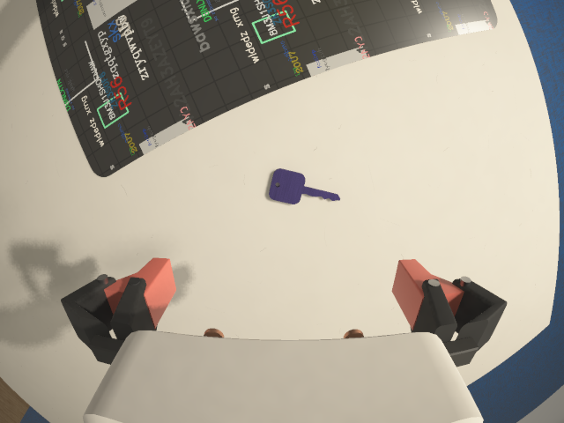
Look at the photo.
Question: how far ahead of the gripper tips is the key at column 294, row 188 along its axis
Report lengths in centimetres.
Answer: About 13 centimetres.

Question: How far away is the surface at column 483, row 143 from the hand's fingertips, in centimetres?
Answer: About 25 centimetres.

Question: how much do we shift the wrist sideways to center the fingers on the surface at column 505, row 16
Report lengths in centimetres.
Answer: Right 24 centimetres.

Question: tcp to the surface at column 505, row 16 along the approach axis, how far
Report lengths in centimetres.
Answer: About 15 centimetres.

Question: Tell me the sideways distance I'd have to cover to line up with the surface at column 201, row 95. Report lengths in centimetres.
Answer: Left 7 centimetres.

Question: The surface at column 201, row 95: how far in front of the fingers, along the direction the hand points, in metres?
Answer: About 0.13 metres.

